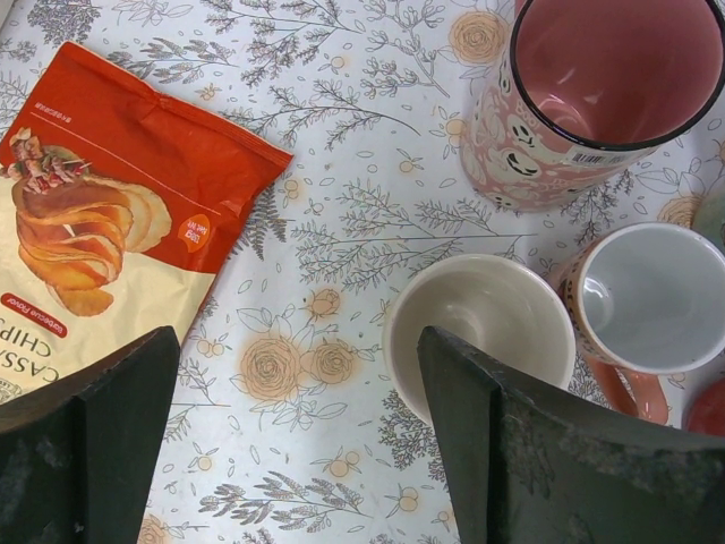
(1) To get the snack bag at 77,255 out of the picture by the longest sideways route, do I slide it left or right?
[1] left [2] right
Solution: [2]
(2) Which half of the photo should I crop off to remove the snack bag at 77,255, left or right?
[1] right [2] left
Solution: [2]
